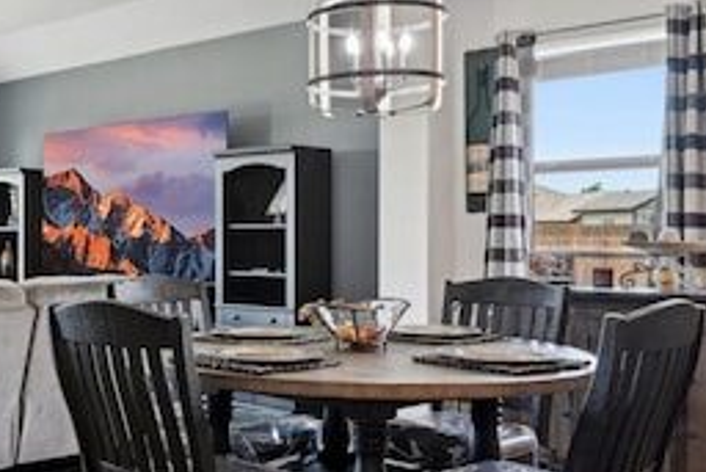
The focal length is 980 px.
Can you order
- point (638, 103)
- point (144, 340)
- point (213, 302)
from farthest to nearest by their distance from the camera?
point (213, 302) → point (638, 103) → point (144, 340)

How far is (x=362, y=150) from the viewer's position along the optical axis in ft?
19.9

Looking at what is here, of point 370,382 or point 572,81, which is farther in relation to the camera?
point 572,81

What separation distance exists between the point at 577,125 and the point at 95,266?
3639mm

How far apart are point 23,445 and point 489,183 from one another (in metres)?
2.83

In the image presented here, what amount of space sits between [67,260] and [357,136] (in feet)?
9.07

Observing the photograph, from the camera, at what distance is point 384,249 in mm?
5760

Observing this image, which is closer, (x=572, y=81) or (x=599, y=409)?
(x=599, y=409)

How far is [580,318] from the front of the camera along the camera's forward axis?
489 centimetres

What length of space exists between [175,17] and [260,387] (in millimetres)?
4993

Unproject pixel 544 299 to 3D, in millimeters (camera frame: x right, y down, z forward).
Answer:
(634, 217, 3551)

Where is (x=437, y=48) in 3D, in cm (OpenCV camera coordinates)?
(24, -57, 310)

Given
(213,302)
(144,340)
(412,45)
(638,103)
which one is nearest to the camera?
(144,340)

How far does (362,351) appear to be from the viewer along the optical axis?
285 cm

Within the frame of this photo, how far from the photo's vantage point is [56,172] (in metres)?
7.56

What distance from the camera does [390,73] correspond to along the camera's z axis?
9.89ft

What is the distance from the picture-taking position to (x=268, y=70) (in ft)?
21.3

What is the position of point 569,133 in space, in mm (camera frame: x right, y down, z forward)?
(1130, -552, 5605)

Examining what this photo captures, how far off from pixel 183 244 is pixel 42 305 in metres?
2.41

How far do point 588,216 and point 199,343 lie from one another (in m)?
3.20

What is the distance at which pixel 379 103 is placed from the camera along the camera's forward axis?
3.22m

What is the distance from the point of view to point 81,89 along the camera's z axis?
25.2 feet

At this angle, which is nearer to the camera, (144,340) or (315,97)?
(144,340)
